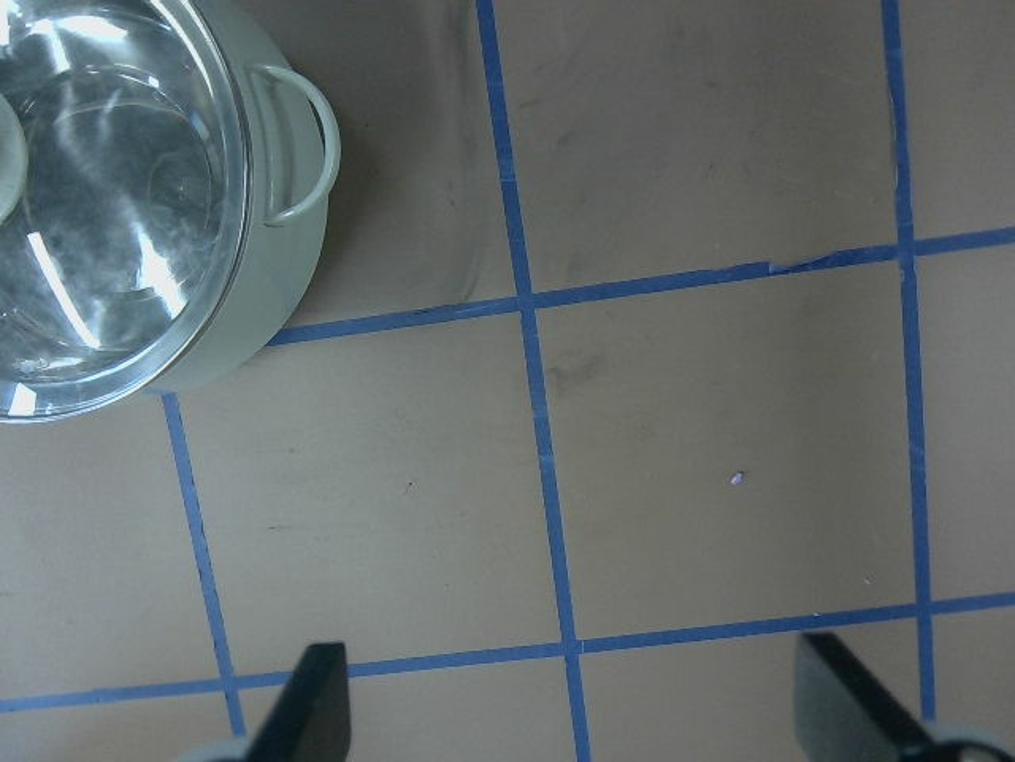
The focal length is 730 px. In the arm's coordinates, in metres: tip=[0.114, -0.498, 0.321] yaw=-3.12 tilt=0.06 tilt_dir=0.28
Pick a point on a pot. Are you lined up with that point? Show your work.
Pot: at (170, 154)
Spot straight below the gripper: (559, 416)
Error right in the image ≈ -0.217 m
Error up in the image ≈ 0.161 m
Image right, in the arm's axes = (cos(yaw), sin(yaw)) = (cos(-3.12), sin(-3.12)) = (-1.000, -0.022)
Image up, in the arm's axes = (-sin(yaw), cos(yaw)) = (0.022, -1.000)
Move = error right × image right + error up × image up = -0.217 × (-1.000, -0.022) + 0.161 × (0.022, -1.000) = (0.221, -0.156) m
Goal = tip + move = (0.114, -0.498) + (0.221, -0.156) = (0.335, -0.654) m
Distance to move = √(0.221² + (-0.156)²) = 0.271 m
Lined up (within 0.02 m)? 0.271 ≥ 0.02, so no
